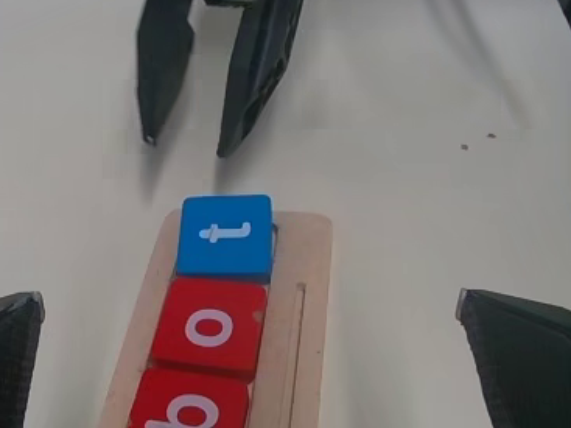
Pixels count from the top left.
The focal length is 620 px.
Question: Tell me how far into the scene the surface at x=17, y=259 sits, measured from the camera.
[A] 8.6 in
[B] 5.7 in
[C] 13.0 in
[D] 19.7 in
Answer: [A] 8.6 in

Question: Estimate depth: the surface at x=190, y=366.
[A] 10.2 in
[B] 6.2 in
Answer: [B] 6.2 in

Question: Work out how far the surface at x=283, y=7 is from the camera's viewpoint.
[A] 9.1 in
[B] 4.4 in
Answer: [A] 9.1 in

Question: how far is it the surface at x=322, y=218 to the surface at x=252, y=389
[A] 4.7 in
[B] 2.9 in
[C] 1.2 in
[D] 1.8 in
Answer: [B] 2.9 in

Question: What is the Euclidean distance between the surface at x=31, y=154 and the surface at x=220, y=321?
[A] 3.6 in
[B] 2.3 in
[C] 5.7 in
[D] 8.9 in
Answer: [C] 5.7 in

Question: What distance is there between the surface at x=283, y=7 and the surface at x=190, y=366?
[A] 8.6 in
[B] 3.5 in
[C] 2.2 in
[D] 5.5 in
Answer: [D] 5.5 in

Question: Which has the lower depth value, the surface at x=252, y=389 or the surface at x=322, y=218?
[A] the surface at x=322, y=218
[B] the surface at x=252, y=389
Answer: [B] the surface at x=252, y=389

